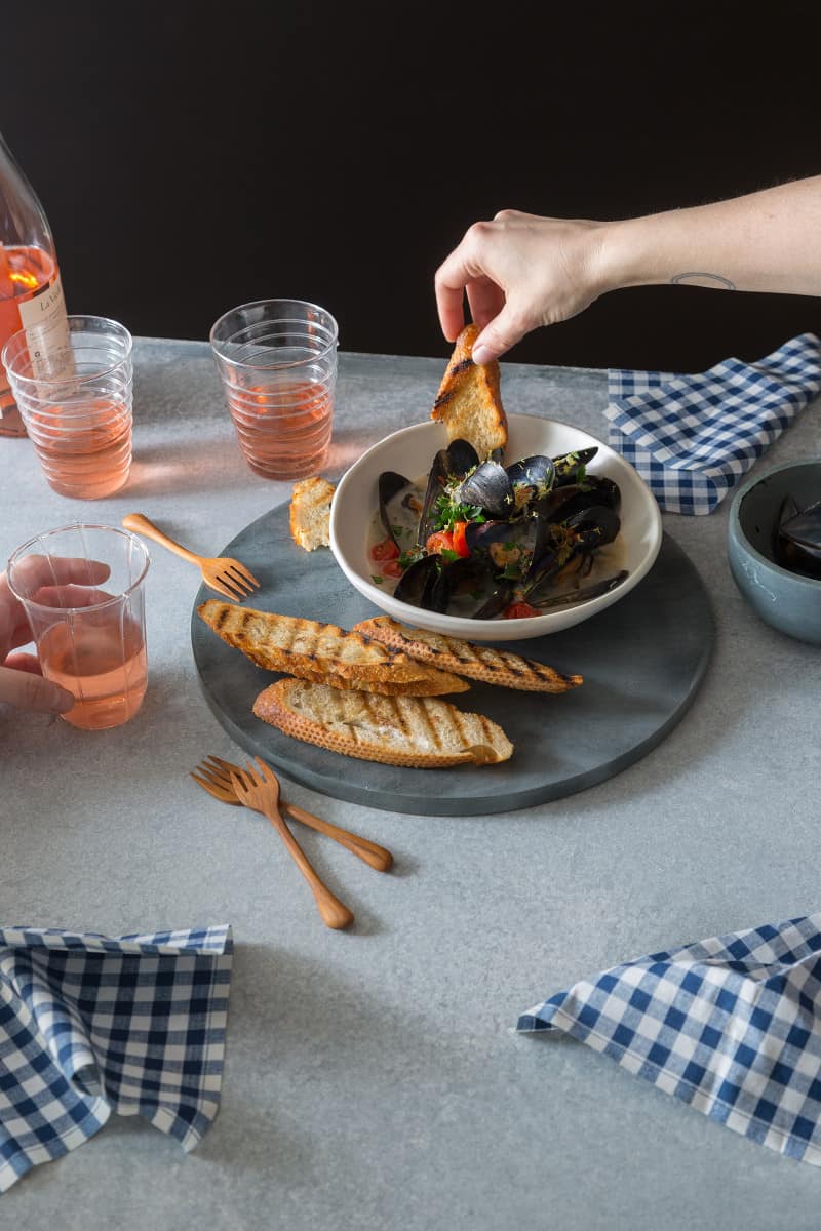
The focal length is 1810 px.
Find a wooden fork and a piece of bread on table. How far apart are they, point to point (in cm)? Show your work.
Wooden fork: pixel (226, 793), depth ≈ 105.0 cm
Piece of bread on table: pixel (322, 652), depth ≈ 107.9 cm
Offset in the image plane ≈ 9.8 cm
Depth offset = 107.9 - 105.0 = 2.9 cm
Distance = √(offset in the image plane² + depth offset²) = √(9.8² + 2.9²) = 10.2 cm
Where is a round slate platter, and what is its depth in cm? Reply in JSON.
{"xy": [538, 725], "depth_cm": 107.7}
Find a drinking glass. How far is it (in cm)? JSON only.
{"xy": [86, 618], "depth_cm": 105.7}
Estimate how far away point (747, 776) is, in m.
1.061
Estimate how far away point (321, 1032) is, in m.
0.937
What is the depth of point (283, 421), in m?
1.283
